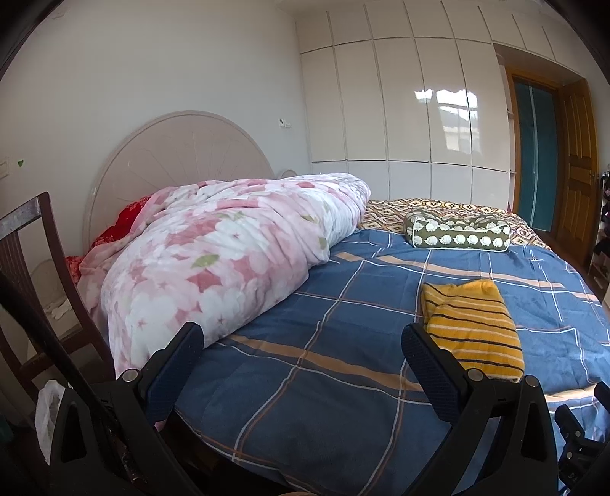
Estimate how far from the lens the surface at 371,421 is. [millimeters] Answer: The surface at 371,421 sits about 254 mm away.
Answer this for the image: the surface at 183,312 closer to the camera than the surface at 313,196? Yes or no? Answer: Yes.
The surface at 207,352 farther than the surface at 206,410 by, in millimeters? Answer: Roughly 116 mm.
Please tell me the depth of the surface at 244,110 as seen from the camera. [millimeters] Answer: Somewhere near 1484 mm.
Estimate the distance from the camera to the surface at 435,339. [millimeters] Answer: The camera is 328 mm from the surface at 435,339.
